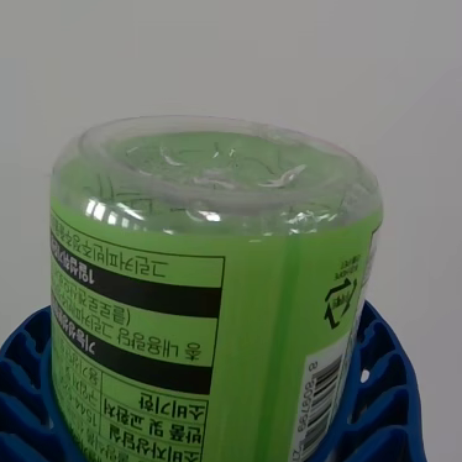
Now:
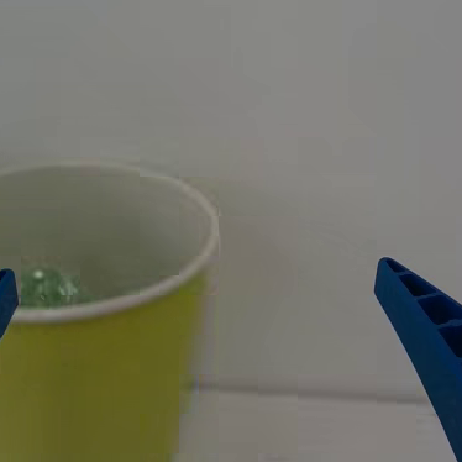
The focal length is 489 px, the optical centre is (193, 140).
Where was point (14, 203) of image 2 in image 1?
out of view
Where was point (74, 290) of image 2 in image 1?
out of view
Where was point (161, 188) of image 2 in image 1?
out of view
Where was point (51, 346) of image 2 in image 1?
out of view
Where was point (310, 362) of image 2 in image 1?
out of view
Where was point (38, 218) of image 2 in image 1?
out of view
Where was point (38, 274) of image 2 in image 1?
out of view
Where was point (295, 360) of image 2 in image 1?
out of view
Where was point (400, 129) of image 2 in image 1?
out of view
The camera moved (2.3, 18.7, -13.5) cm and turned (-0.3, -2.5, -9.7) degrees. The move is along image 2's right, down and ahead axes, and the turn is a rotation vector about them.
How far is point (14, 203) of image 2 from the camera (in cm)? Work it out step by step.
In image 1: out of view, so can't triangulate
Depth ≈ 39.1 cm
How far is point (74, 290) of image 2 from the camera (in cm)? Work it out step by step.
In image 1: out of view, so can't triangulate
Depth ≈ 42.3 cm
